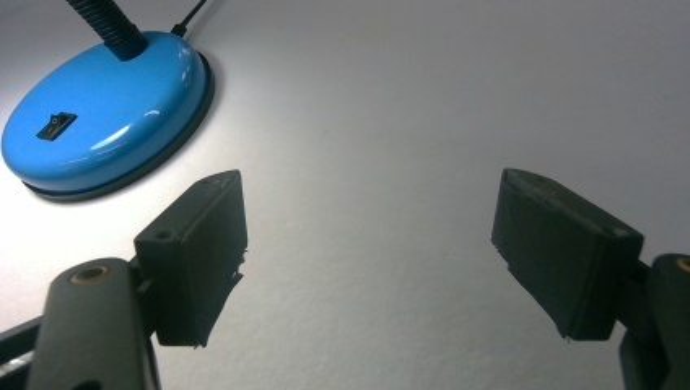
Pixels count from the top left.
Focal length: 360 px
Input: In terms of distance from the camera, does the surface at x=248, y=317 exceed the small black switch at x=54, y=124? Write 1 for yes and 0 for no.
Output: 0
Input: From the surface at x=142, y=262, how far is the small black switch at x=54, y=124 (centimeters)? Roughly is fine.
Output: Best guess: 21 cm.
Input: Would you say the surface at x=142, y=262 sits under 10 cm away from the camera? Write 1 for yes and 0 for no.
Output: 1
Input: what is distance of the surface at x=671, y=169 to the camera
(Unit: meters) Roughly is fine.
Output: Roughly 0.15 m.
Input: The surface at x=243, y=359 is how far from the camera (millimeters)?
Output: Its depth is about 140 mm.
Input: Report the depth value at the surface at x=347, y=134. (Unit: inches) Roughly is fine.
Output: It's 8 in away.
